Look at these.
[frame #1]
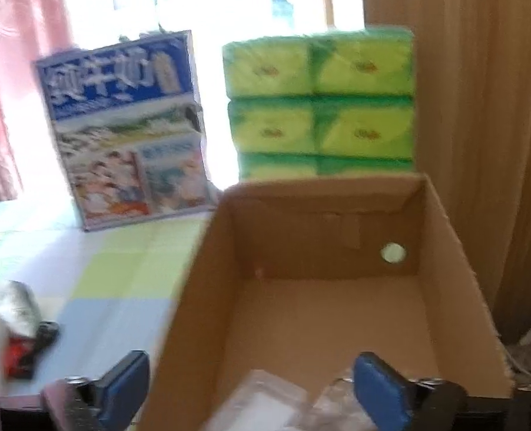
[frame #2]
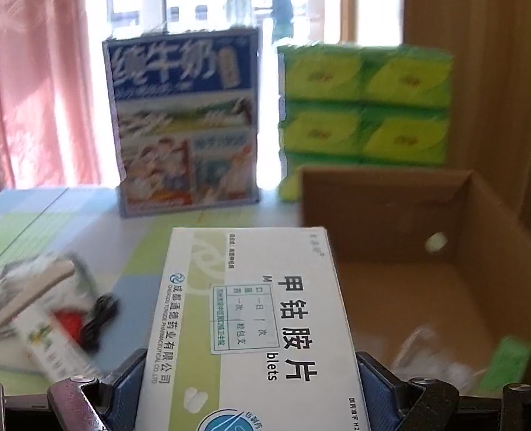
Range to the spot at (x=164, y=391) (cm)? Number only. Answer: 11.5
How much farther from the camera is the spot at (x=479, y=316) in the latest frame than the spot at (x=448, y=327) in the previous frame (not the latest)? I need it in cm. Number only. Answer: 10.8
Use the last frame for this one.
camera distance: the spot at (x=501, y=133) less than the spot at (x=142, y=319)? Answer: nope
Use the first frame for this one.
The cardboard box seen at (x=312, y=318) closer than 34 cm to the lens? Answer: nope
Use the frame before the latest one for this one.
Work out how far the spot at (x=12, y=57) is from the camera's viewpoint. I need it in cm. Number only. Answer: 141.4
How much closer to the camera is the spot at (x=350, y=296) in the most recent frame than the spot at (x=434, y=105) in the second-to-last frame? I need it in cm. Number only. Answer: 15.6
